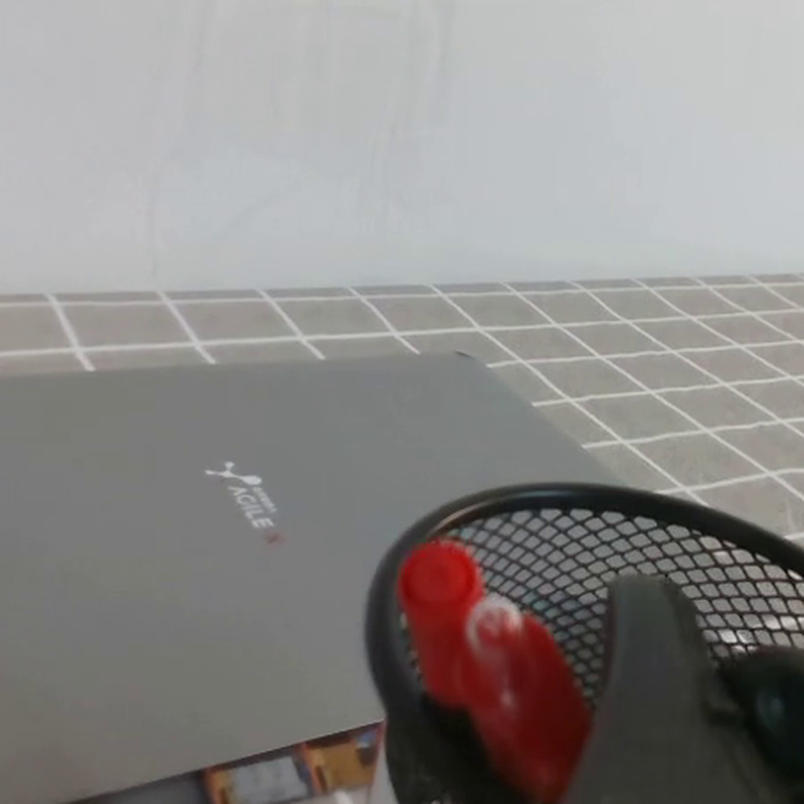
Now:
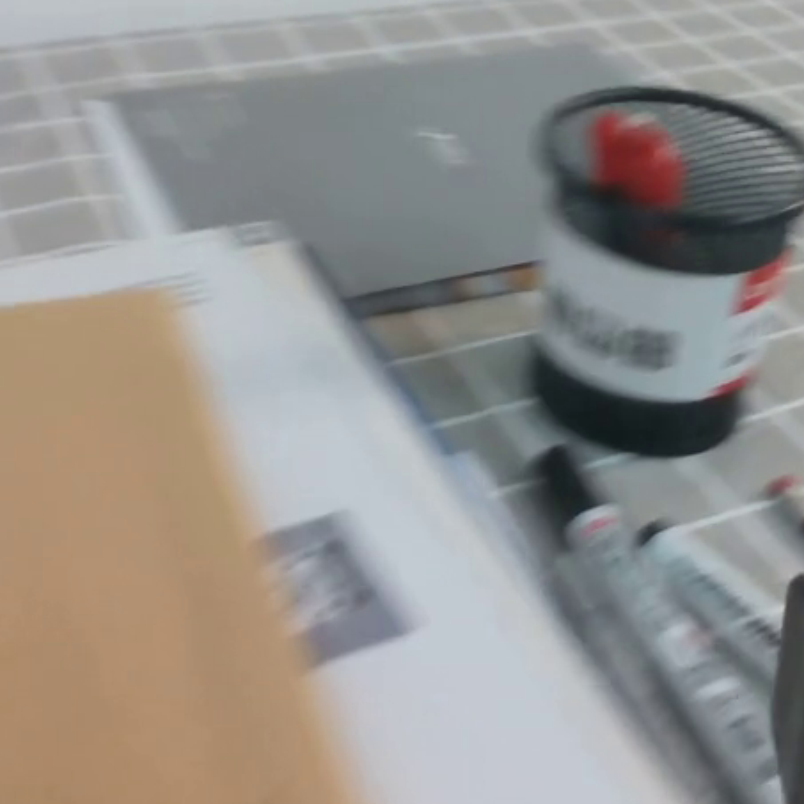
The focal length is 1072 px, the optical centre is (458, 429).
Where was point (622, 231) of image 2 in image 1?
out of view
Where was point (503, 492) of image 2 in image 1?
out of view
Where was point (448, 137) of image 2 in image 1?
[256, 483]
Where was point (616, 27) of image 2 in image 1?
[506, 335]
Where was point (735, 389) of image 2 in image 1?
out of view
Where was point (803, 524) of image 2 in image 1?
out of view
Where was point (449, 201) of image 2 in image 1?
[239, 600]
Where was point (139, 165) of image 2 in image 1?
out of view
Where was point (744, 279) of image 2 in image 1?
out of view
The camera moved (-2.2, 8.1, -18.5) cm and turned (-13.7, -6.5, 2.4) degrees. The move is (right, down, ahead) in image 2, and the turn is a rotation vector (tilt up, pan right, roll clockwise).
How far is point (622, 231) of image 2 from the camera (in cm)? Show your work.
Same point in image 1: out of view, so can't triangulate
Depth ≈ 32.3 cm
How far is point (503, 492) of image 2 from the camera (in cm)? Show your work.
Same point in image 1: out of view, so can't triangulate
Depth ≈ 36.1 cm
